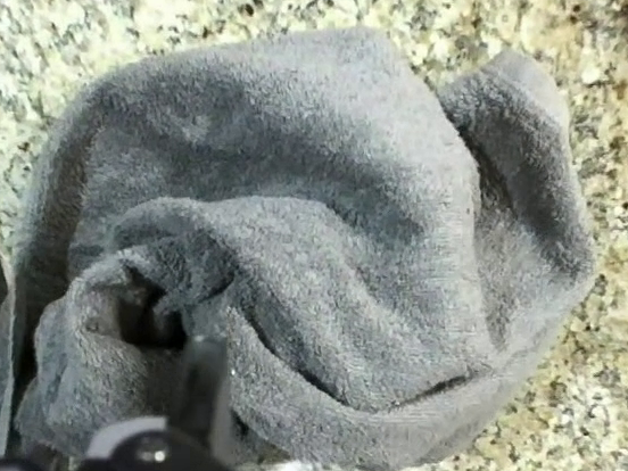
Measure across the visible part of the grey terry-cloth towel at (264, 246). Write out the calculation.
True size ≈ 33.3 cm
Endpoints: (13, 237), (595, 259)
Size in pixels = √((595 - 13)² + (259 - 237)²) = 582 px
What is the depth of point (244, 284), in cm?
39.1
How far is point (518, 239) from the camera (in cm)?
45.0
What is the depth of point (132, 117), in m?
0.479
